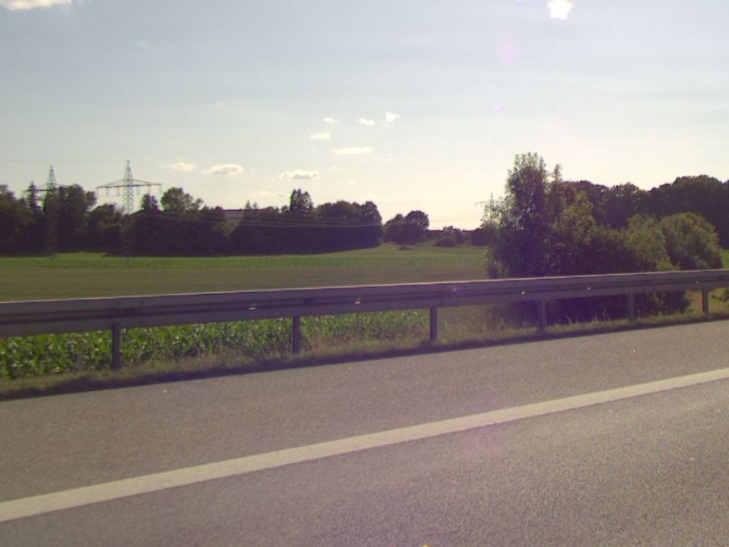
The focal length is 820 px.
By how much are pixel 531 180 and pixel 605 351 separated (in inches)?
1285

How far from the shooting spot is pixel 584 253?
137ft

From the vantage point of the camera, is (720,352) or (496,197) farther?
(496,197)

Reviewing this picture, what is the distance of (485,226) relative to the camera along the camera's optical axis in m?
42.7

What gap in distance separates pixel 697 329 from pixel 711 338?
857mm

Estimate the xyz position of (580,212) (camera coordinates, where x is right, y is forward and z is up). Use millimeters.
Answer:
(11529, 42261, 3112)

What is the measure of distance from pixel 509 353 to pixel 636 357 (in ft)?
4.67

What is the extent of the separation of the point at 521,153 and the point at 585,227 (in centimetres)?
490

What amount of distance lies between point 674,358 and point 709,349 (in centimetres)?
92

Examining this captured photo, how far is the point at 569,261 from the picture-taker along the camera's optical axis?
1673 inches

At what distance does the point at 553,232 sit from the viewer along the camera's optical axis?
44816 millimetres

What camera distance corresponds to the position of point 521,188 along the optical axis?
4100cm

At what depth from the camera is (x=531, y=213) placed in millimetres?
41085

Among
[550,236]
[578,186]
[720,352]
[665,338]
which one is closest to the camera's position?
[720,352]

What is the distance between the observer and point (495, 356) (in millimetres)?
9120

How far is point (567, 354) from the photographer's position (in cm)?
924

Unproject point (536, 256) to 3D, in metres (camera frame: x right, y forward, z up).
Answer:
(8.62, 39.85, 0.77)

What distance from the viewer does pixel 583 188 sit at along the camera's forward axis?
4535 centimetres

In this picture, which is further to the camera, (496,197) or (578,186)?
(578,186)

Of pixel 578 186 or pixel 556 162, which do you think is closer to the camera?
pixel 556 162

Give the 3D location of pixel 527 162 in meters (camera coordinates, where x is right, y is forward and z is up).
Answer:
(8.50, 41.34, 5.48)

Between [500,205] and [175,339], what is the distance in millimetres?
22246

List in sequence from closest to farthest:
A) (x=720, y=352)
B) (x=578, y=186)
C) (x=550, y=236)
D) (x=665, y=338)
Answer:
(x=720, y=352), (x=665, y=338), (x=550, y=236), (x=578, y=186)
